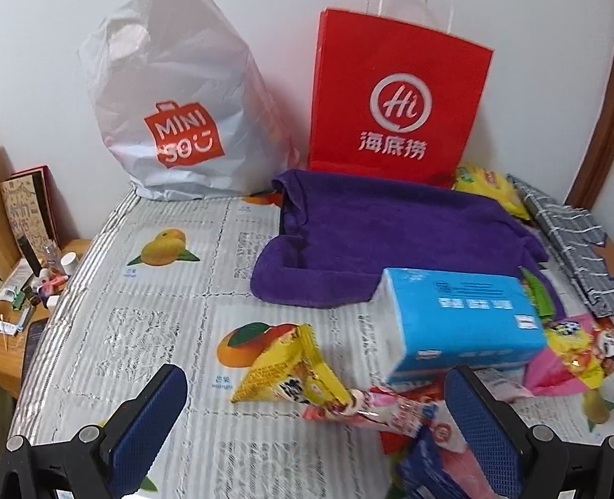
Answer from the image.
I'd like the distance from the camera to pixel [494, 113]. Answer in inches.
The estimated depth of pixel [494, 113] from the camera is 19.0 inches.

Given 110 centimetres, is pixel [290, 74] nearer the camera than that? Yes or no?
yes

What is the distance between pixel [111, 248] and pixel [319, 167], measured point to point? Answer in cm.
The segment joining pixel [111, 248] and pixel [319, 167] has a length of 30.5 centimetres.

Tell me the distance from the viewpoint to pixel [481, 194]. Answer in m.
Pixel [481, 194] sits 0.453 metres from the camera.

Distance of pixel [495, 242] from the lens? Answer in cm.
Along the camera's viewing axis, pixel [495, 242] is 37.6 centimetres out.

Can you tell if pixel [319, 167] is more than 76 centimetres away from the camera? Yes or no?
no

